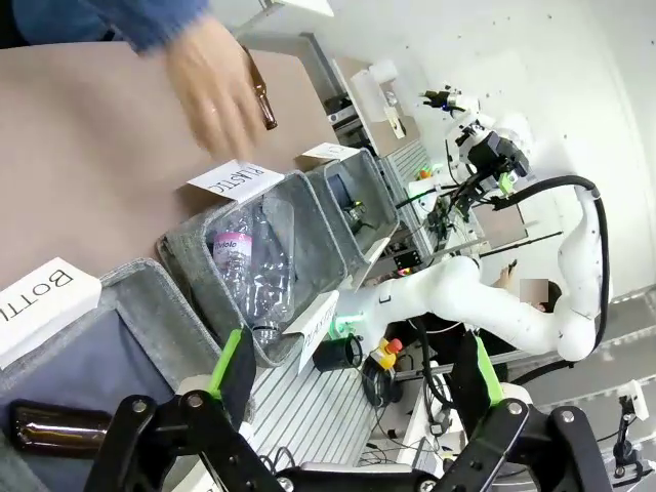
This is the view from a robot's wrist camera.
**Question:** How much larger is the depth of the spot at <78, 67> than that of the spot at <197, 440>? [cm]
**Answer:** roughly 28.1 cm

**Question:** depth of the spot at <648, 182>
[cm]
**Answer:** roughly 226.6 cm

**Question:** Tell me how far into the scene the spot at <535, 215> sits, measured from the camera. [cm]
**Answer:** roughly 277.0 cm

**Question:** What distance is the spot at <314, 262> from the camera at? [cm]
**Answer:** roughly 69.4 cm

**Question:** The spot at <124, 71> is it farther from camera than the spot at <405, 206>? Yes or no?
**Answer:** no

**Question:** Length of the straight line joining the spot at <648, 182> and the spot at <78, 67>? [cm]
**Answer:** roughly 355.9 cm

